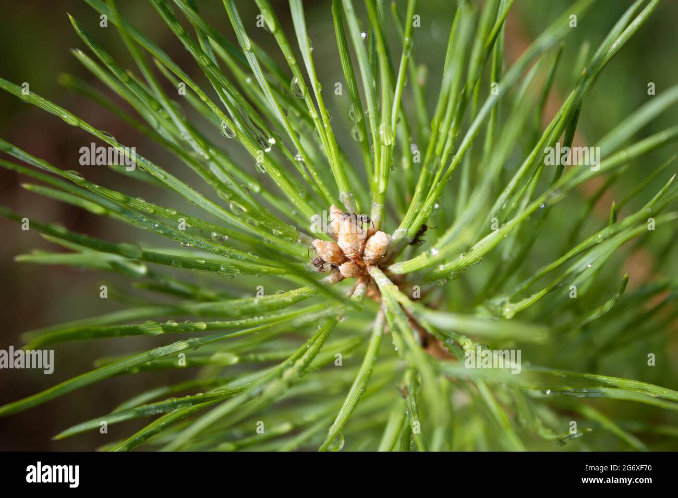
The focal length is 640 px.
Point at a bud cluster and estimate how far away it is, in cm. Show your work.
Position in the image: (350, 245)
Edge pixels: (313, 260), (389, 235)
Apparent size = √((389 − 313)² + (260 − 235)²) = 80 px
Physical size ≈ 1.2 cm
Depth = focal length × physical size / apparent size = 640 × 1.2 / 80 = 9.6 cm
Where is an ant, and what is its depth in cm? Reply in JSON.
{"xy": [356, 218], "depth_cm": 9.4}
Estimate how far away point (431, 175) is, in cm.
8.8
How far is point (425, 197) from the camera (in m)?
0.092
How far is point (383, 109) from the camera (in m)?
0.090
